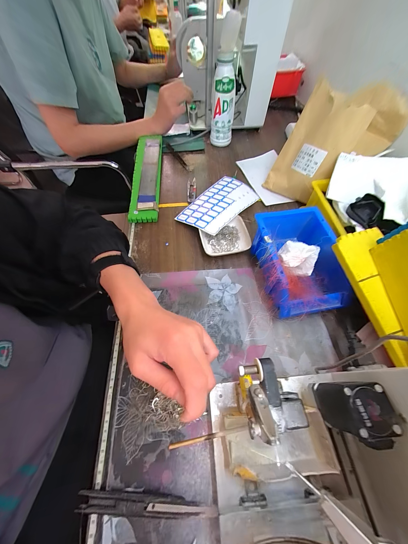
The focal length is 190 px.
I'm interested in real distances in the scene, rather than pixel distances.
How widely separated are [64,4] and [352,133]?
76.7cm

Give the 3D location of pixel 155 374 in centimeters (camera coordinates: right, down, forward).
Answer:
(-4.6, 9.5, 17.6)

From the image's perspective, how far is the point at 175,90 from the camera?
0.56 m

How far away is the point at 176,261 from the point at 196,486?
32.8 cm

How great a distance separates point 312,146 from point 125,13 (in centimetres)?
154.1

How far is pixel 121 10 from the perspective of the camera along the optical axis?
111.5cm

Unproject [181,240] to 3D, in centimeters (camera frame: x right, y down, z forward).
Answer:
(-4.9, -6.9, 41.5)

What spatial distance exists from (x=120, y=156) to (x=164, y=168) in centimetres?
19.9

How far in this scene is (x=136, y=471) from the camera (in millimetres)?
235

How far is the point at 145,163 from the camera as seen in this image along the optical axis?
0.52 m

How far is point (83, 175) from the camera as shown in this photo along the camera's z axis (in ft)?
2.33

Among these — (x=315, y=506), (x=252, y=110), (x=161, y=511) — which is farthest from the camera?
(x=252, y=110)

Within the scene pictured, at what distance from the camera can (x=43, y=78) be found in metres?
0.44

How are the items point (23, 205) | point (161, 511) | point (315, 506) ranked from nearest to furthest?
1. point (315, 506)
2. point (161, 511)
3. point (23, 205)

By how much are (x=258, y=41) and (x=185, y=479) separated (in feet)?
2.96

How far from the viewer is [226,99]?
1.674 ft

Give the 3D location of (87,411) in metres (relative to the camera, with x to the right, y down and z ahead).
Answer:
(-0.219, 0.262, 0.353)

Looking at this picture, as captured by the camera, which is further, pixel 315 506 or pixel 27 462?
pixel 27 462

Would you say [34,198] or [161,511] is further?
[34,198]

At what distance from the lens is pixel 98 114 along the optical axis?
637mm

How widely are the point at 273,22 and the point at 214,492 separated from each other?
2.969 feet

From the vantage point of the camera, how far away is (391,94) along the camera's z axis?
0.39 meters

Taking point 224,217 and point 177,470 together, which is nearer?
point 177,470
